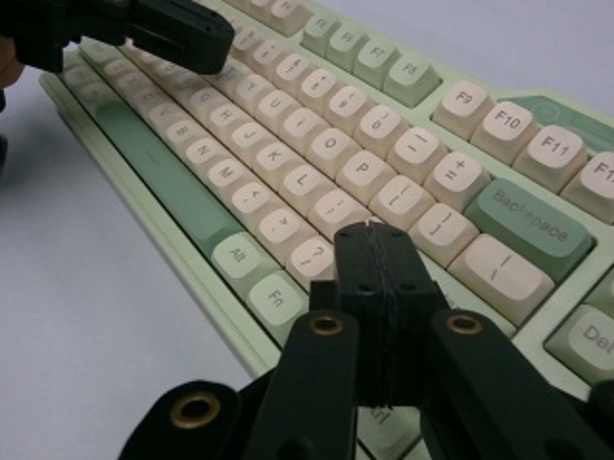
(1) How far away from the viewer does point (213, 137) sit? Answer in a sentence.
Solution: The depth of point (213, 137) is 7.7 inches.
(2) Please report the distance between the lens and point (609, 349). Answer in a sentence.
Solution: Along the camera's viewing axis, point (609, 349) is 4.1 inches out.
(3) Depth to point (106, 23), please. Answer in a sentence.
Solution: Point (106, 23) has a depth from the camera of 6.8 inches.
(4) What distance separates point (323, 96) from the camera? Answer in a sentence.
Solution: The depth of point (323, 96) is 7.1 inches.
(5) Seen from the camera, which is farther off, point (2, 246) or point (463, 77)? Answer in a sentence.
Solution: Comparing point (2, 246) with point (463, 77), the object at greater depth is point (2, 246).
